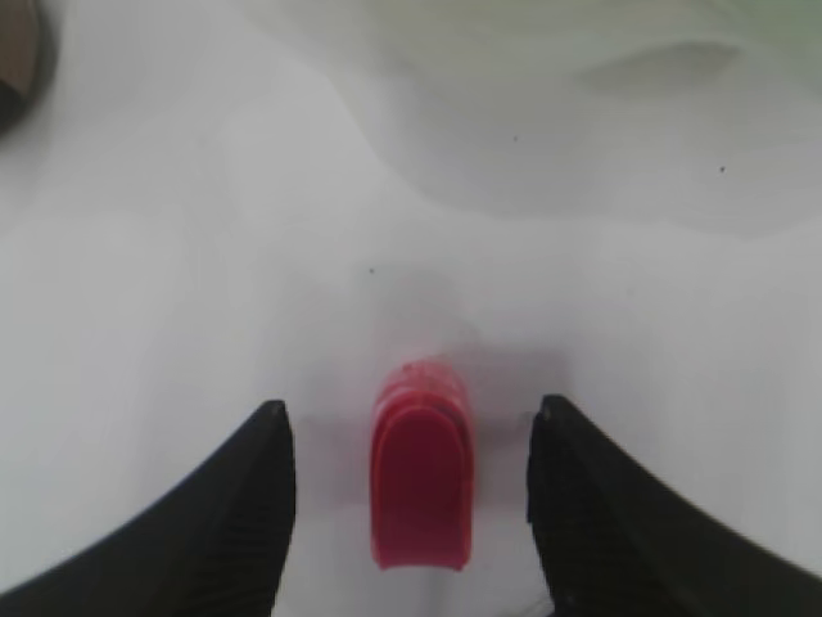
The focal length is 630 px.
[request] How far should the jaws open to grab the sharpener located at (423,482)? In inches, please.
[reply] Looks like 0.8 in.
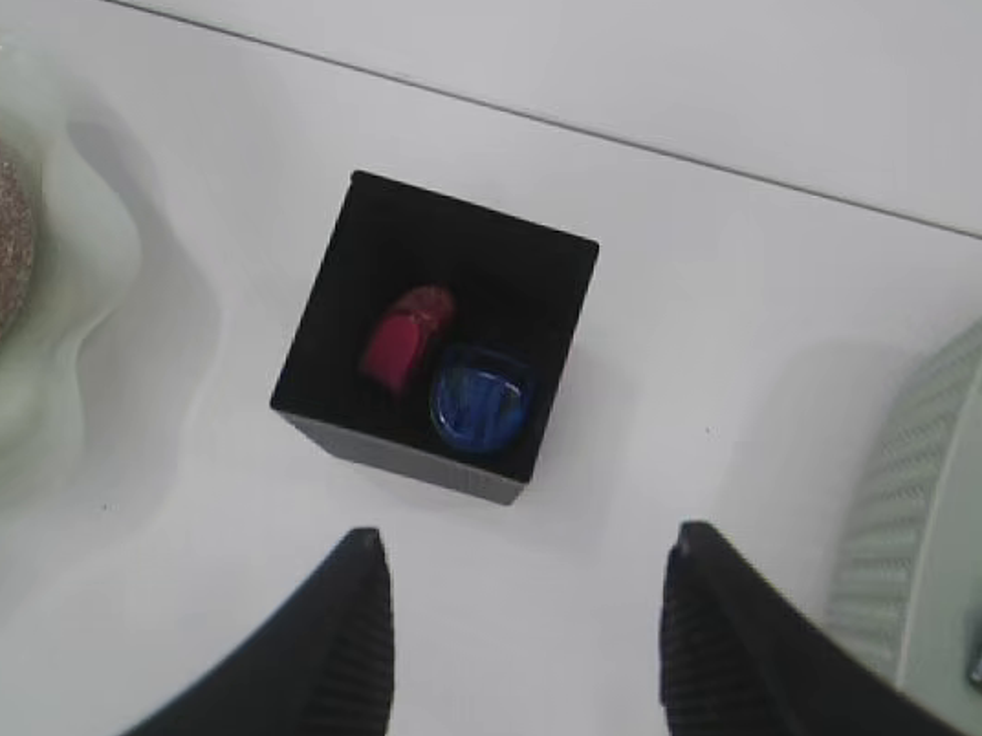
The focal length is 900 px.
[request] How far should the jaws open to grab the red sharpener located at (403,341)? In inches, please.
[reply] Looks like 0.7 in.
